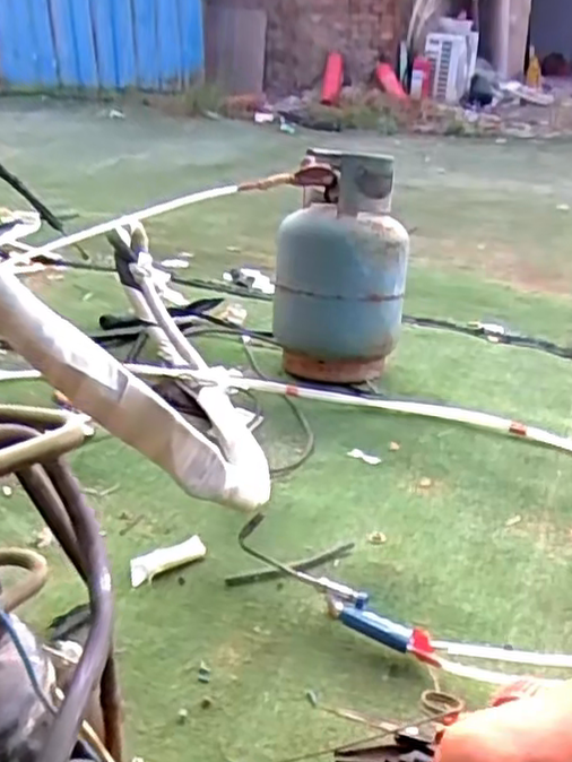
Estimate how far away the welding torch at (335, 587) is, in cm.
89.0
